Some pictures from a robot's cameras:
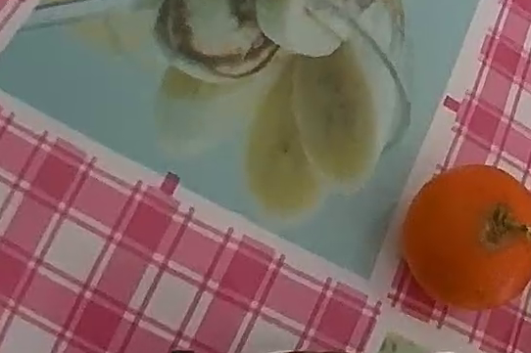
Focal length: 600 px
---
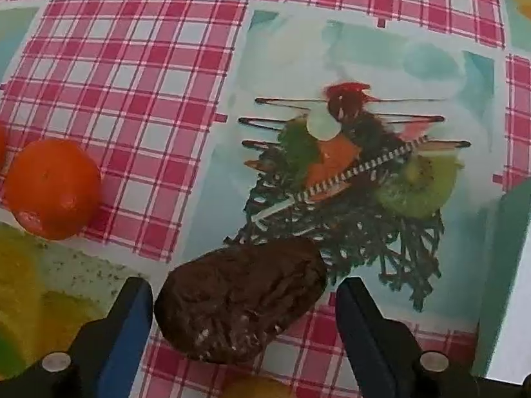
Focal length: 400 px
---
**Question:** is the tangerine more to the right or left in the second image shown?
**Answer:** left

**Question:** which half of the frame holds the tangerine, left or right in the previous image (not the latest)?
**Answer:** right

